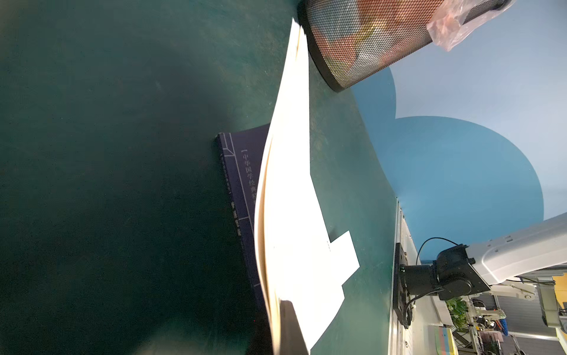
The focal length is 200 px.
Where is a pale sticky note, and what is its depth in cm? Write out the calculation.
Location: (343, 254)
Opposite edges: (337, 238), (349, 277)
Apparent size = sqrt((349 - 337)^2 + (277 - 238)^2) = 41 px
Physical size ≈ 5.4 cm
Distance from the camera = focal length * physical size / apparent size = 200 * 5.4 / 41 = 26.3 cm
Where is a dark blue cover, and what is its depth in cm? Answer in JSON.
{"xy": [239, 173], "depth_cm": 14.5}
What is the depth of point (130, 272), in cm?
10.0
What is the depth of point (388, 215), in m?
0.524
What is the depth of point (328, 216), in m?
0.272
